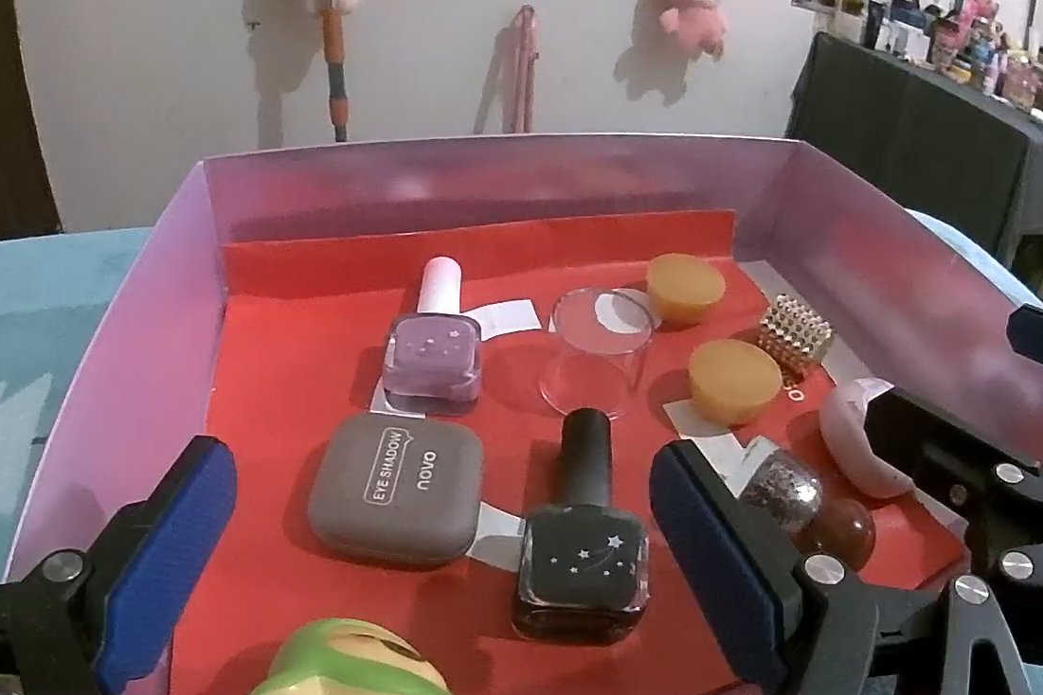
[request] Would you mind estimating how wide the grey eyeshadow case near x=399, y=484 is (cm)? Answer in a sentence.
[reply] To grasp the grey eyeshadow case near x=399, y=484, the gripper must open about 4.7 centimeters.
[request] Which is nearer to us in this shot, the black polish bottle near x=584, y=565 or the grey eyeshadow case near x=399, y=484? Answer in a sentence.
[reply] Of the grey eyeshadow case near x=399, y=484 and the black polish bottle near x=584, y=565, the one nearer the lens is the black polish bottle.
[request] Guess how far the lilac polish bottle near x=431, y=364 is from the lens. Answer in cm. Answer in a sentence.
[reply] The lilac polish bottle near x=431, y=364 has a depth from the camera of 20.2 centimeters.
